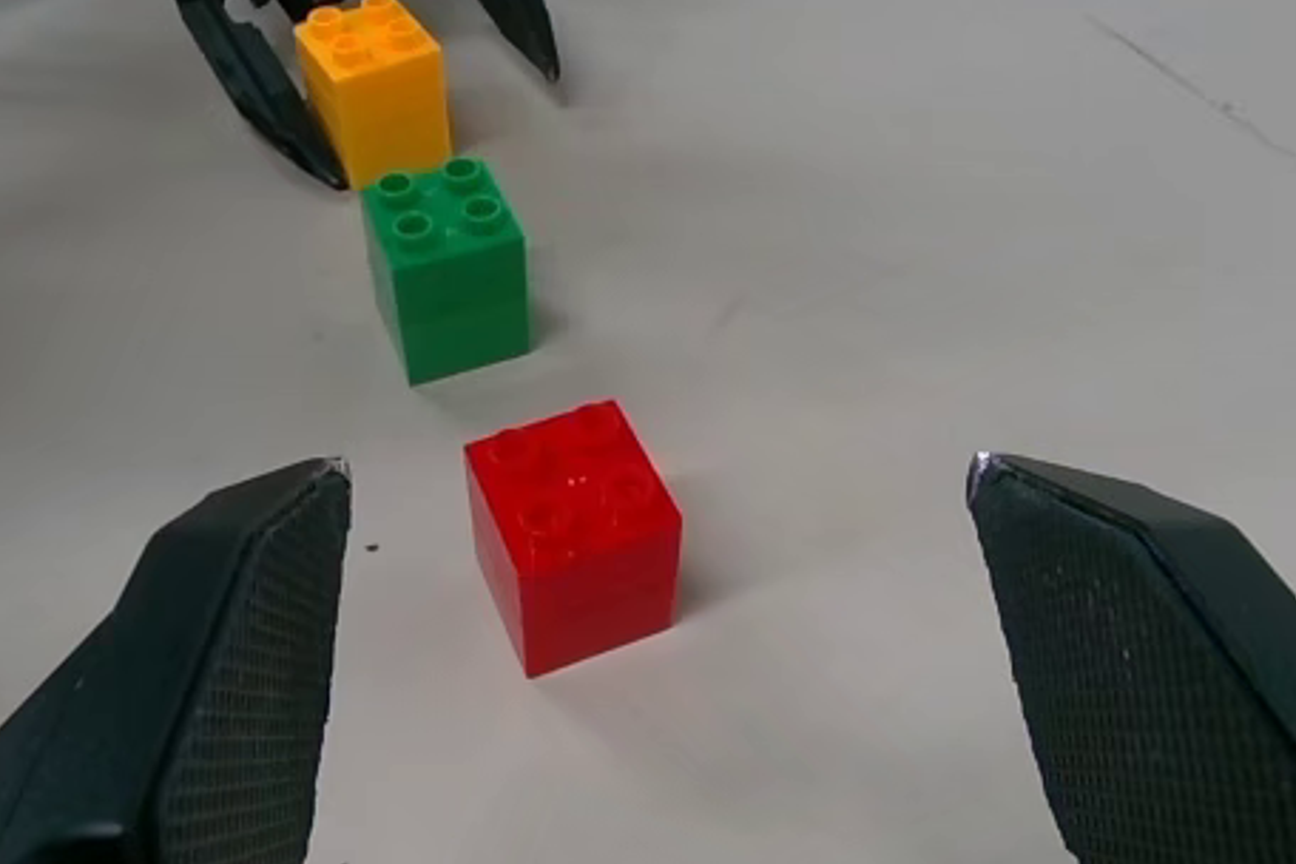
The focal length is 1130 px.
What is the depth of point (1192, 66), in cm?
35.1
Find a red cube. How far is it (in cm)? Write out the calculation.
Pixel: (578, 521)
Opposite edges: (538, 424), (619, 646)
Size in pixels = sqrt((619 - 538)^2 + (646 - 424)^2) = 236 px
Real size ≈ 4.4 cm
Depth = focal length * real size / size in pixels = 1130 * 4.4 / 236 = 21.1 cm
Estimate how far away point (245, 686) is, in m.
0.072
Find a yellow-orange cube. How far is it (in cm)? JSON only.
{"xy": [376, 81], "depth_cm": 28.7}
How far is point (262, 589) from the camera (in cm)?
7.6
